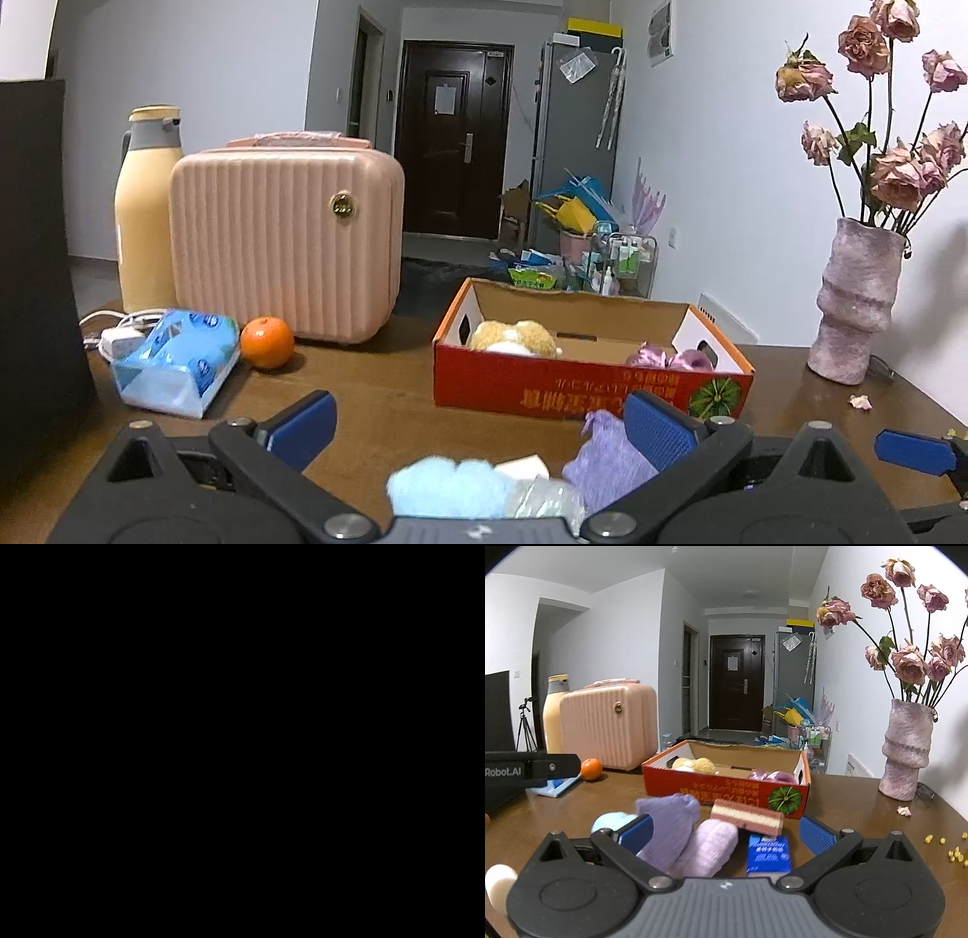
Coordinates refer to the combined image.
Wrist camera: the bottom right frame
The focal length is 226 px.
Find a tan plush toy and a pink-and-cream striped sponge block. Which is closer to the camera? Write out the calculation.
Tan plush toy: pixel (696, 765), depth ~ 49.8 cm
Pink-and-cream striped sponge block: pixel (747, 818), depth ~ 29.7 cm
Compare the depths: 29.7 < 49.8
Answer: pink-and-cream striped sponge block
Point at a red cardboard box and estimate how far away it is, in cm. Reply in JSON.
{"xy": [726, 787], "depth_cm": 39.6}
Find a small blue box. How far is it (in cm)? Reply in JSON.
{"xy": [769, 853], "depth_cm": 26.2}
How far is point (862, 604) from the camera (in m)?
0.943
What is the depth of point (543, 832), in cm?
29.1
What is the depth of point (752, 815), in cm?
29.7
